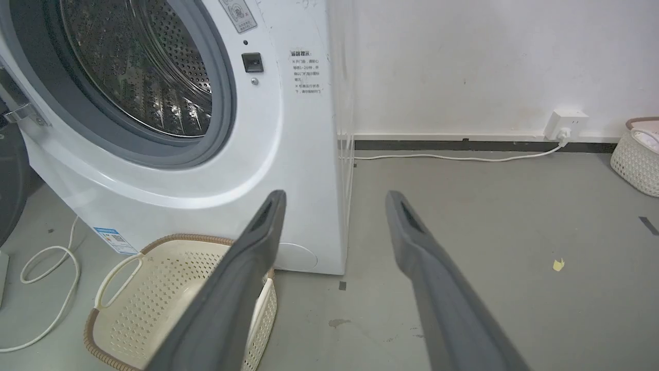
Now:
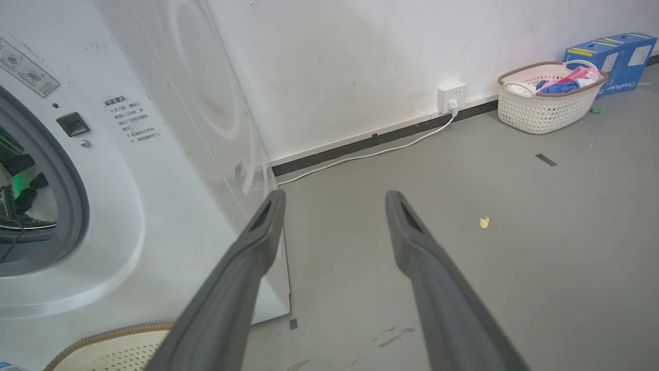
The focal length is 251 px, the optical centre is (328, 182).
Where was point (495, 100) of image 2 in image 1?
[613, 143]
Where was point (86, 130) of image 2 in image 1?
[261, 70]
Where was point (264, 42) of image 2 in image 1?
[392, 18]
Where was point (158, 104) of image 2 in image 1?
[331, 65]
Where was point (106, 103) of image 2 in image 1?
[292, 53]
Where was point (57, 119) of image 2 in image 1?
[242, 54]
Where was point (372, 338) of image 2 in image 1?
[411, 326]
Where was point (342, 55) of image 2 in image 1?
[465, 49]
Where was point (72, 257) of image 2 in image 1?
[200, 168]
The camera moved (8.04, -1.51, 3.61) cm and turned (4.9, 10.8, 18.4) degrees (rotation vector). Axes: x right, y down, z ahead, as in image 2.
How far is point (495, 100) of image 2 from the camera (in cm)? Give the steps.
Same point in image 1: (613, 143)
Lens distortion: too large to triangulate
Depth ≈ 95.6 cm
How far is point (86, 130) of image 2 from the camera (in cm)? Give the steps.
Same point in image 1: (261, 70)
Lens distortion: too large to triangulate
Depth ≈ 25.1 cm
